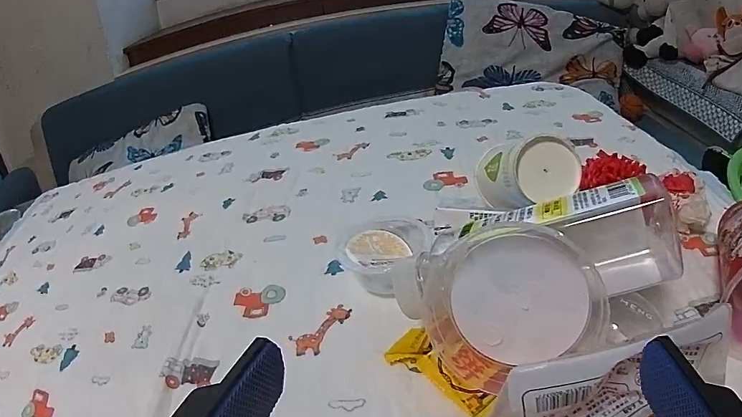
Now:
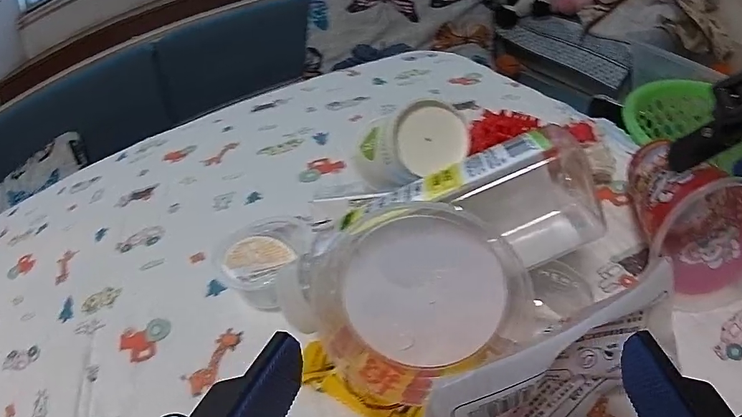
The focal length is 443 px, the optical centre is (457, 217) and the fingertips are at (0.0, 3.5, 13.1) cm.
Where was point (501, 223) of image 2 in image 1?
[596, 254]
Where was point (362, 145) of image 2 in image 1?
[486, 166]
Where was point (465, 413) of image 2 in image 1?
[533, 398]
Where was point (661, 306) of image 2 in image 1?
[716, 346]
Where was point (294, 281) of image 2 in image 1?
[411, 274]
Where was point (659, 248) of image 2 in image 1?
[727, 298]
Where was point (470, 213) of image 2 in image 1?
[570, 240]
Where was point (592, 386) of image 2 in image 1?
[643, 404]
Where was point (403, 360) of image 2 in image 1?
[491, 354]
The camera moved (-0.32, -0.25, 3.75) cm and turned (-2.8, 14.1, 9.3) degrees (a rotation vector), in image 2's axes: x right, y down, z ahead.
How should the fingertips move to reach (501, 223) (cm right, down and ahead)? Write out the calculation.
Match in image 1: (596, 254)
Lens distortion: too large to triangulate
Depth ≈ 20.2 cm
Right of the camera = (x − centre x) × depth ÷ focal length = (501 − 457) × 20.2 ÷ 443 = 2.0 cm
Down from the camera = (y − centre y) × depth ÷ focal length = (223 − 217) × 20.2 ÷ 443 = 0.3 cm
Offset = (right, down, depth) − fingertips = (2.0, 0.3, 20.2) − (0.0, 3.5, 13.1) = (2.0, -3.2, 7.1) cm
Between the fingers? no
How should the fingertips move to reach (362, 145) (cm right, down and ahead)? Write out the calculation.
Match in image 1: (486, 166)
Lens distortion: small
Corrected for the turn = (486, 166) rotated by (2.8, -14.1, -9.3) degrees = (366, 148)
Shift in x = 366 − 362 = 4 px, too small to triangulate
Depth ≈ 31.9 cm
Right of the camera ≈ -7.0 cm
Down from the camera ≈ -5.4 cm
Offset = (right, down, depth) − fingertips = (-7.0, -5.4, 31.9) − (0.0, 3.5, 13.1) = (-7.0, -8.9, 18.8) cm
Between the fingers? no
